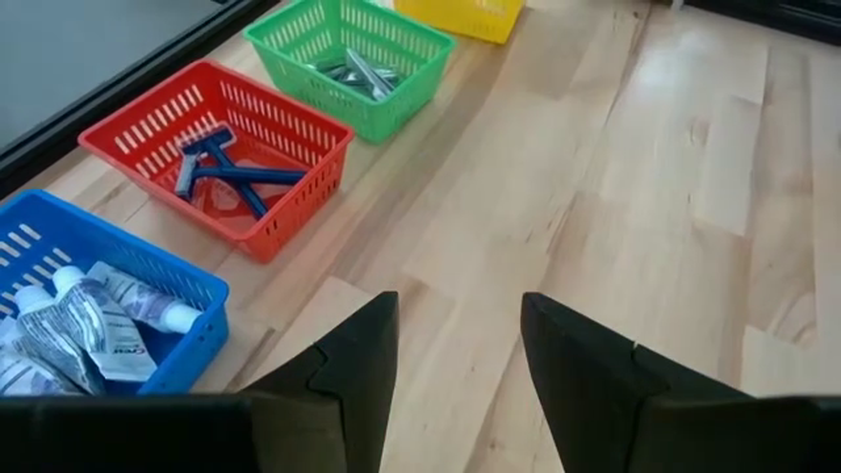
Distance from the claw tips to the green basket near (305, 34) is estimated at 385 mm.
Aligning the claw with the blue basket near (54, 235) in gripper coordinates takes 251 mm to the left and 35 mm down.
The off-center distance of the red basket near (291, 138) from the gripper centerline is 116 mm to the left.
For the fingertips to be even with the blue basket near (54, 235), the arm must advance 160 mm.
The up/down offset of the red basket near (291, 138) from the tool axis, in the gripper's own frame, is 16 mm up.
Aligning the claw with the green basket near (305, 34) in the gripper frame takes 125 mm to the left and 102 mm up.
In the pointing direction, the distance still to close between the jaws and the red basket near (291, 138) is 245 mm.
